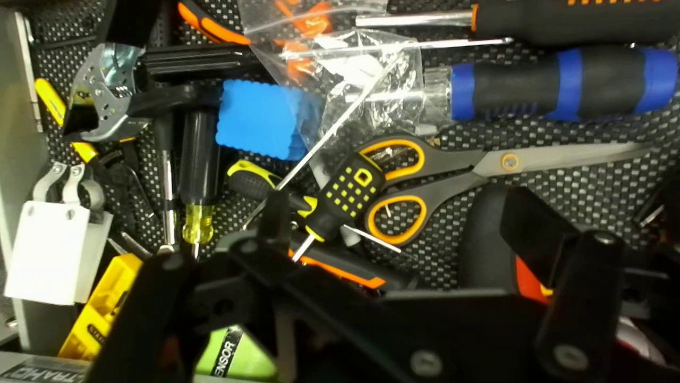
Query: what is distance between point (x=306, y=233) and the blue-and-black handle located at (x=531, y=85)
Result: approx. 190 millimetres
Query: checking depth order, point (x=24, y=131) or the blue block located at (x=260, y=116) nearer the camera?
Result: the blue block located at (x=260, y=116)
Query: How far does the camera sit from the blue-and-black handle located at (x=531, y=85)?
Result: approx. 262 millimetres
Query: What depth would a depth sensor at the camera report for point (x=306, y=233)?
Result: approx. 302 millimetres
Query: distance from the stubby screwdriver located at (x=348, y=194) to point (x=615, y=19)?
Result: approx. 204 millimetres
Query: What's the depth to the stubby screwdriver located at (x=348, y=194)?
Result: approx. 291 millimetres
